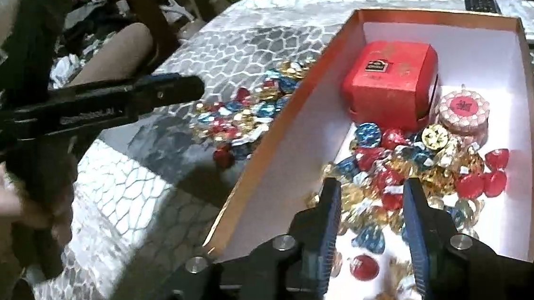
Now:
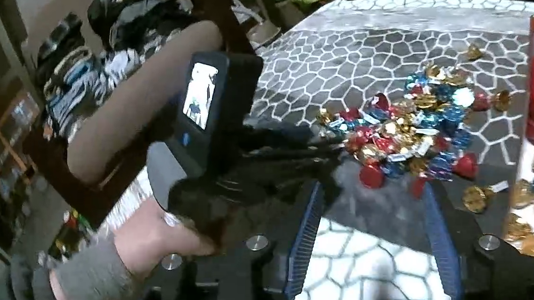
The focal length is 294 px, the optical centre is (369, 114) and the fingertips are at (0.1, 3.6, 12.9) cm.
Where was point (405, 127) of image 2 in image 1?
[249, 116]
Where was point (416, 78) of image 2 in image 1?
[274, 72]
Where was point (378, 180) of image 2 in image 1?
[226, 161]
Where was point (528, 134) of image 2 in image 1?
[353, 119]
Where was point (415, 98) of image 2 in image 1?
[264, 90]
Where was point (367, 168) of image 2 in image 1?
[218, 152]
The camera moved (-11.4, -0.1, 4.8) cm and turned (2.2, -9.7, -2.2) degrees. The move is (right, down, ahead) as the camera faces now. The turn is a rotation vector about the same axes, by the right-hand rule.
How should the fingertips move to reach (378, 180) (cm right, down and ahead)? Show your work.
Match in image 1: (226, 161)
Lens distortion: too large to triangulate
Depth ≈ 25.5 cm
Right of the camera = (x − centre x) × depth / focal length = (378 − 369) × 25.5 / 294 = 0.8 cm
Down from the camera = (y − centre y) × depth / focal length = (180 − 114) × 25.5 / 294 = 5.7 cm
Offset = (right, down, depth) − fingertips = (0.8, 5.7, 25.5) − (0.1, 3.6, 12.9) = (0.7, 2.1, 12.6) cm
Between the fingers? no
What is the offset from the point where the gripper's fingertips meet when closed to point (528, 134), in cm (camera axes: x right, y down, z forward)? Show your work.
Match in image 1: (353, 119)
Lens distortion: too large to triangulate
Depth ≈ 24.1 cm
Right of the camera ≈ 14.6 cm
Down from the camera ≈ 1.8 cm
Offset = (right, down, depth) − fingertips = (14.6, 1.8, 24.1) − (0.1, 3.6, 12.9) = (14.5, -1.8, 11.2) cm
Between the fingers? no
